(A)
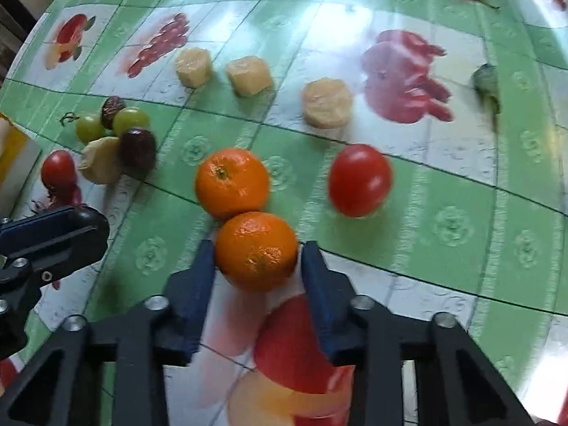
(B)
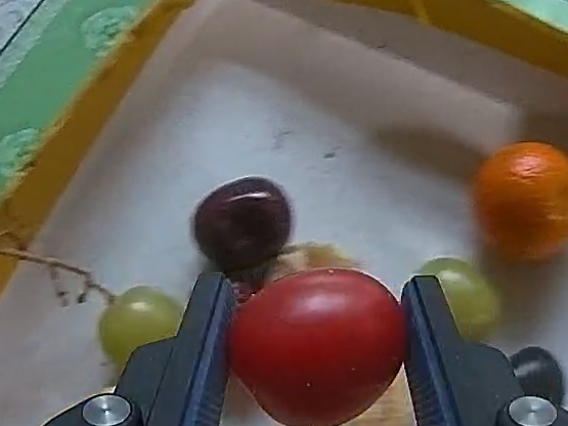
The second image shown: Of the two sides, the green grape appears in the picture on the right.
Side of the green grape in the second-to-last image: left.
